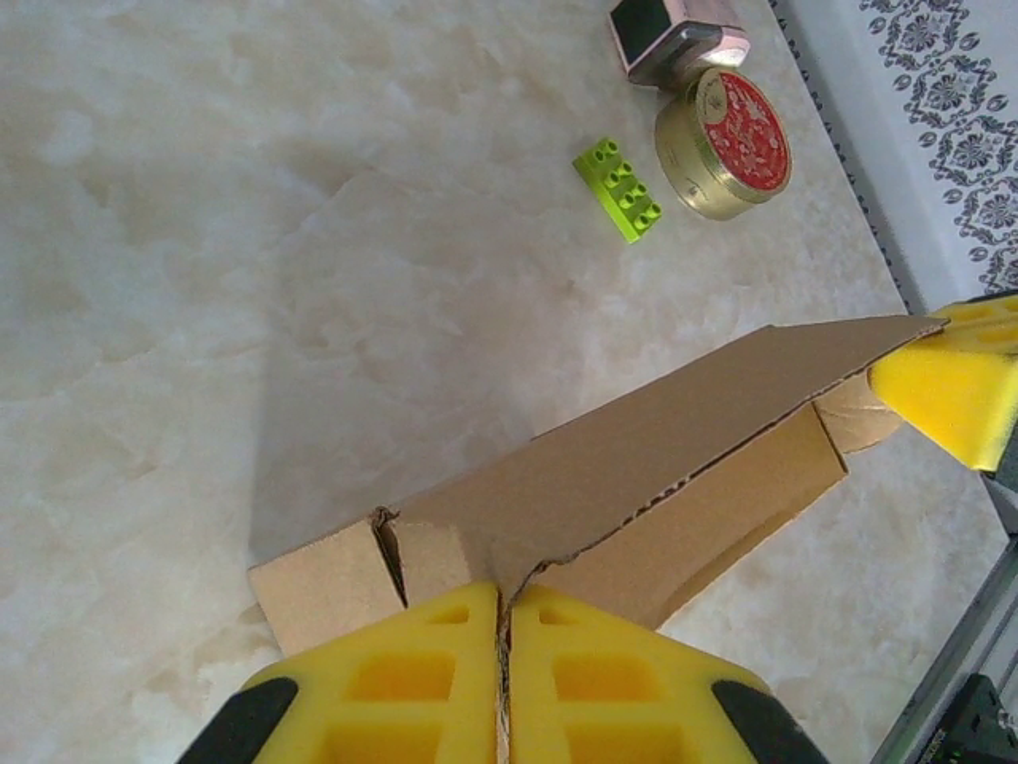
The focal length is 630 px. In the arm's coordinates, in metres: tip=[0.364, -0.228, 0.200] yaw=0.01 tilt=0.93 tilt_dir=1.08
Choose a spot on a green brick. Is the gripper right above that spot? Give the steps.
Green brick: at (619, 188)
Going straight down, the gripper lands at: (253, 601)
Error right in the picture: about 0.187 m
Error up in the picture: about 0.247 m
Picture right, in the arm's axes = (cos(yaw), sin(yaw)) = (cos(0.01), sin(0.01)) = (1.000, 0.010)
Picture up, in the arm's axes = (-sin(yaw), cos(yaw)) = (-0.010, 1.000)
Move = error right * picture right + error up * picture up = 0.187 * (1.000, 0.010) + 0.247 * (-0.010, 1.000) = (0.185, 0.249) m
Goal = tip + move = (0.364, -0.228) + (0.185, 0.249) = (0.549, 0.021) m
Distance to move = sqrt(0.185^2 + 0.249^2) = 0.310 m
Lined up (within 0.02 m)? 0.310 >= 0.02, so no
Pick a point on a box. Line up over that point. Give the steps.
Box: at (637, 462)
Going straight down, the gripper lands at: (253, 601)
Error right in the picture: about 0.030 m
Error up in the picture: about 0.027 m
Picture right, in the arm's axes = (cos(yaw), sin(yaw)) = (cos(0.01), sin(0.01)) = (1.000, 0.010)
Picture up, in the arm's axes = (-sin(yaw), cos(yaw)) = (-0.010, 1.000)
Move = error right * picture right + error up * picture up = 0.030 * (1.000, 0.010) + 0.027 * (-0.010, 1.000) = (0.030, 0.027) m
Goal = tip + move = (0.364, -0.228) + (0.030, 0.027) = (0.394, -0.201) m
Distance to move = sqrt(0.030^2 + 0.027^2) = 0.040 m
Lined up before the move (within 0.02 m)? 0.040 >= 0.02, so no
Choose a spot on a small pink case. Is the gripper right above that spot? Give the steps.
Small pink case: at (676, 32)
Going straight down, the gripper lands at: (253, 601)
Error right in the picture: about 0.205 m
Error up in the picture: about 0.348 m
Picture right, in the arm's axes = (cos(yaw), sin(yaw)) = (cos(0.01), sin(0.01)) = (1.000, 0.010)
Picture up, in the arm's axes = (-sin(yaw), cos(yaw)) = (-0.010, 1.000)
Move = error right * picture right + error up * picture up = 0.205 * (1.000, 0.010) + 0.348 * (-0.010, 1.000) = (0.202, 0.350) m
Goal = tip + move = (0.364, -0.228) + (0.202, 0.350) = (0.566, 0.122) m
Distance to move = sqrt(0.202^2 + 0.350^2) = 0.404 m
Lined up (within 0.02 m)? 0.404 >= 0.02, so no
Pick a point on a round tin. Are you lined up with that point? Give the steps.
Round tin: at (727, 140)
Going straight down, the gripper lands at: (253, 601)
Error right in the picture: about 0.258 m
Error up in the picture: about 0.293 m
Picture right, in the arm's axes = (cos(yaw), sin(yaw)) = (cos(0.01), sin(0.01)) = (1.000, 0.010)
Picture up, in the arm's axes = (-sin(yaw), cos(yaw)) = (-0.010, 1.000)
Move = error right * picture right + error up * picture up = 0.258 * (1.000, 0.010) + 0.293 * (-0.010, 1.000) = (0.255, 0.296) m
Goal = tip + move = (0.364, -0.228) + (0.255, 0.296) = (0.619, 0.068) m
Distance to move = sqrt(0.255^2 + 0.296^2) = 0.391 m
Lined up (within 0.02 m)? 0.391 >= 0.02, so no
